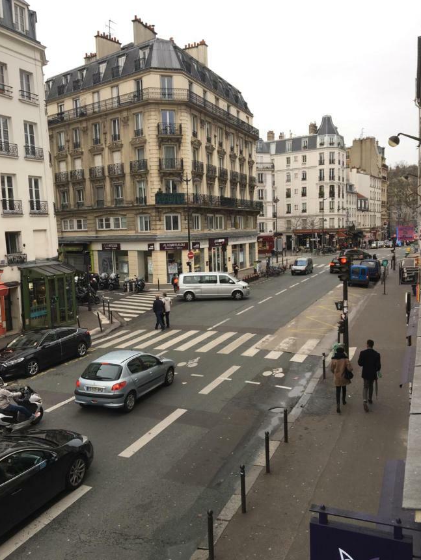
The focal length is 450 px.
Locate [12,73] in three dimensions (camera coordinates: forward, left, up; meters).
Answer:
(22.75, 9.95, 10.39)

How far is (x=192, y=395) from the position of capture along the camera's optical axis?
12.9 meters

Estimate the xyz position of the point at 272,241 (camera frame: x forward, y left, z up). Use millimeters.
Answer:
(75950, -10400, 6396)

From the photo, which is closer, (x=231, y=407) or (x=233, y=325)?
(x=231, y=407)

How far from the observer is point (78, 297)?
30191mm

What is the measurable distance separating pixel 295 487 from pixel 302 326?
46.8 feet

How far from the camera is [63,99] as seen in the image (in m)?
45.0

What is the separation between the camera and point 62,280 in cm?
2378

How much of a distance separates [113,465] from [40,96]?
21.7 metres

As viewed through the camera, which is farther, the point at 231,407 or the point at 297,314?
the point at 297,314

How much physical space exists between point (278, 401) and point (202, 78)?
38813 millimetres

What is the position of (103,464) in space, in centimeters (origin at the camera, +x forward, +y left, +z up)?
(905, 214, -371)

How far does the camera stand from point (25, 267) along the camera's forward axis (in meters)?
22.6

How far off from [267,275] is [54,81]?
30387 millimetres

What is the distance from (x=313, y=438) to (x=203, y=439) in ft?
7.98

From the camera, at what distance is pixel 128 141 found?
131 feet

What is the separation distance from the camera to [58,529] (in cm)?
708

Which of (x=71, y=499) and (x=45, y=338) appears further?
(x=45, y=338)

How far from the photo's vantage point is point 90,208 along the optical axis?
43.3 meters

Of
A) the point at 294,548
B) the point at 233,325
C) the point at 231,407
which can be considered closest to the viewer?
the point at 294,548

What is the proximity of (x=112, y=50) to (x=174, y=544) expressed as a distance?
4796cm

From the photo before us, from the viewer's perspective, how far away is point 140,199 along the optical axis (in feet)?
130

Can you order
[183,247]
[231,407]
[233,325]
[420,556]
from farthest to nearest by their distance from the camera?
[183,247] → [233,325] → [231,407] → [420,556]
